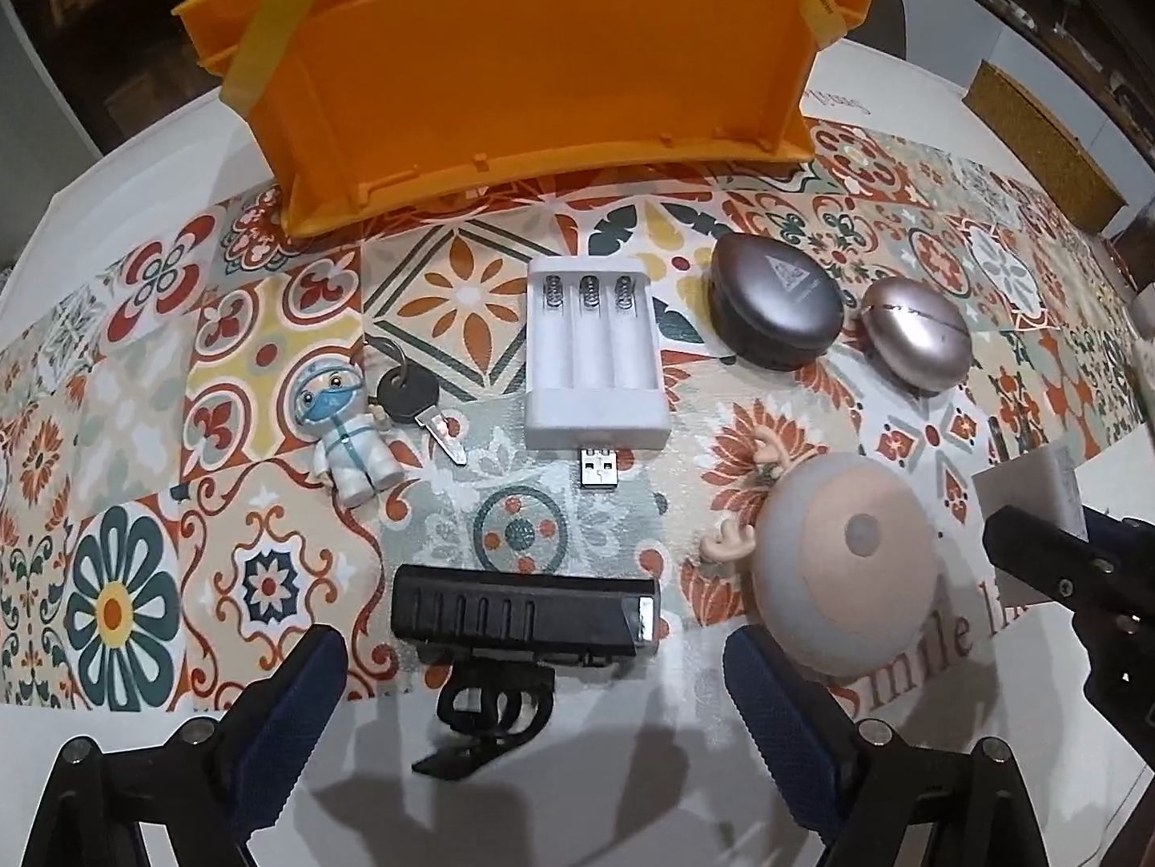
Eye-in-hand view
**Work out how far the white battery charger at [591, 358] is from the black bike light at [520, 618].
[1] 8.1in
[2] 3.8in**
[2] 3.8in

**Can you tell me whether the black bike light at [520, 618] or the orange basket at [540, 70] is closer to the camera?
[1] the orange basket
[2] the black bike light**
[2] the black bike light

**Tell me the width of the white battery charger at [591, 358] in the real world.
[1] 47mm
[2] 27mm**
[1] 47mm

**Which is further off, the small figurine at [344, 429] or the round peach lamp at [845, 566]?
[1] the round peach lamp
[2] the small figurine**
[2] the small figurine

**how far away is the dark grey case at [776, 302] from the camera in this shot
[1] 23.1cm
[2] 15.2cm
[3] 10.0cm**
[2] 15.2cm

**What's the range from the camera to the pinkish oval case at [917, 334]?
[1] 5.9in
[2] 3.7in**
[1] 5.9in

